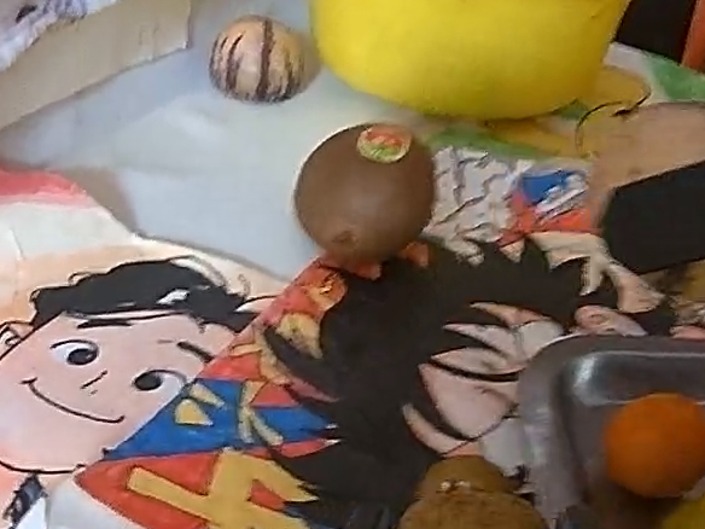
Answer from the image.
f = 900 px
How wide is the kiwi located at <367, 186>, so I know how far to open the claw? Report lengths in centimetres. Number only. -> 5.6
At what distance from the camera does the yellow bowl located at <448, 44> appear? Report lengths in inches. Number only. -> 17.2
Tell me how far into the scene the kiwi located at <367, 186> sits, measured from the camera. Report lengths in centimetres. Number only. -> 33.0
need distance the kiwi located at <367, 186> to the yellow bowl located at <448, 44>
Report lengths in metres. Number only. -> 0.140
